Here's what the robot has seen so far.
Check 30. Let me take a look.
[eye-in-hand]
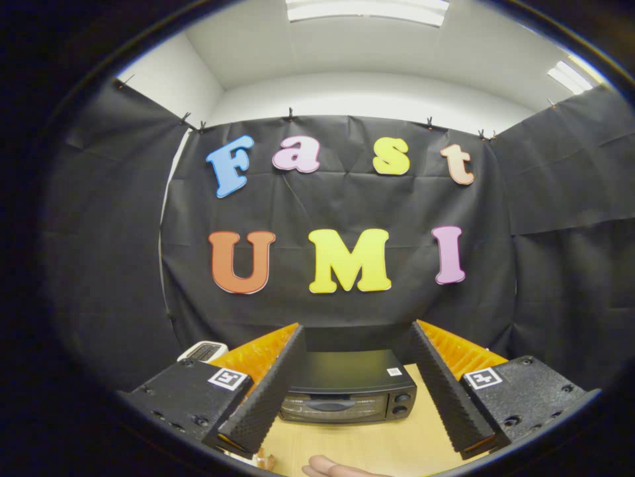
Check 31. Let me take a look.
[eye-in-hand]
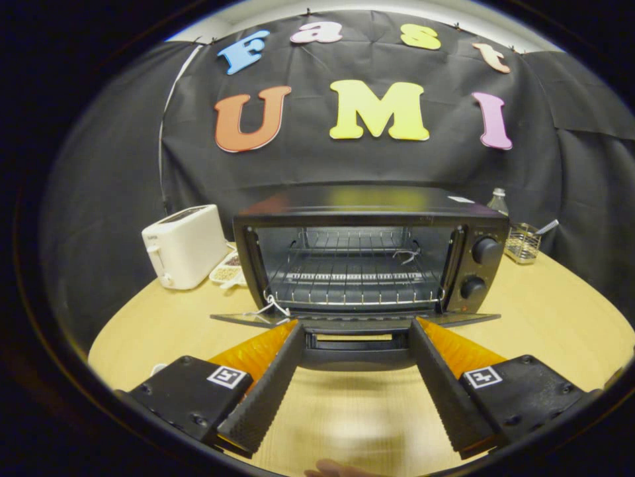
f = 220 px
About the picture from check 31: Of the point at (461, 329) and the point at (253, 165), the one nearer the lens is the point at (461, 329).
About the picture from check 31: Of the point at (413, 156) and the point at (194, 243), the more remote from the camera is the point at (413, 156).
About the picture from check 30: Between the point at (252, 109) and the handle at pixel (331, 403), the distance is 173.1 centimetres.
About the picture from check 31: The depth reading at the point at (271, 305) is 28.4 centimetres.
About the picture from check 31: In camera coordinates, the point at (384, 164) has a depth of 62.4 centimetres.
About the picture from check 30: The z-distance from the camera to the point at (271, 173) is 96.0 centimetres.
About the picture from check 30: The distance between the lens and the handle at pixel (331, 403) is 32.3 centimetres.
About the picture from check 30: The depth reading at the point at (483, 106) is 111.0 centimetres.
